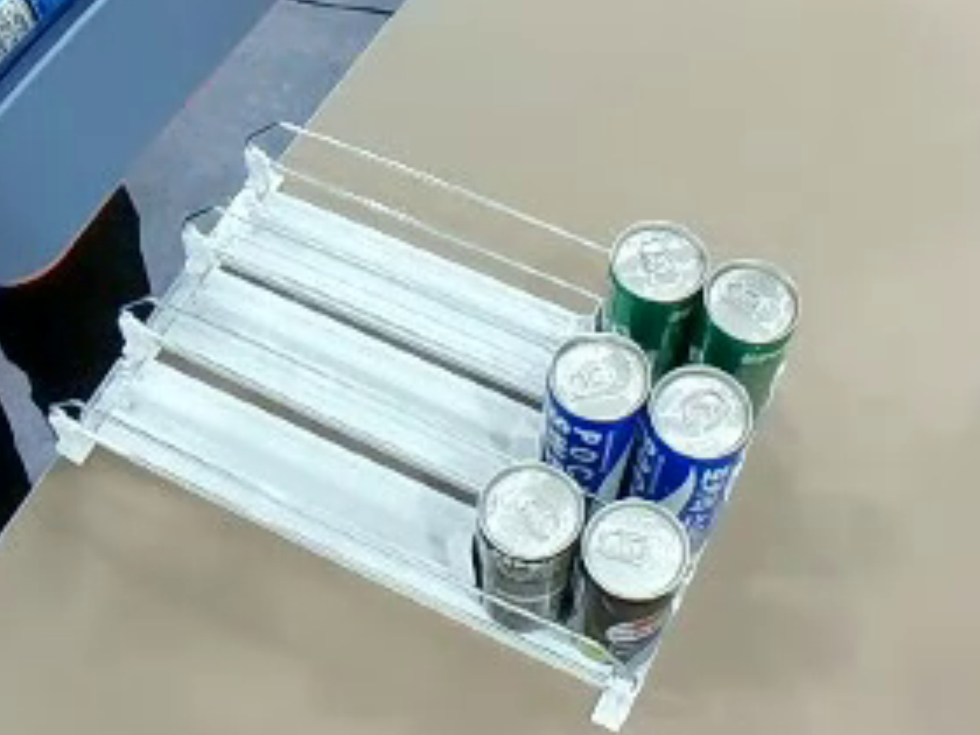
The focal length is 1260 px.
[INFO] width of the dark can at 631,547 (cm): 4.7
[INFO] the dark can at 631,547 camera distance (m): 0.592
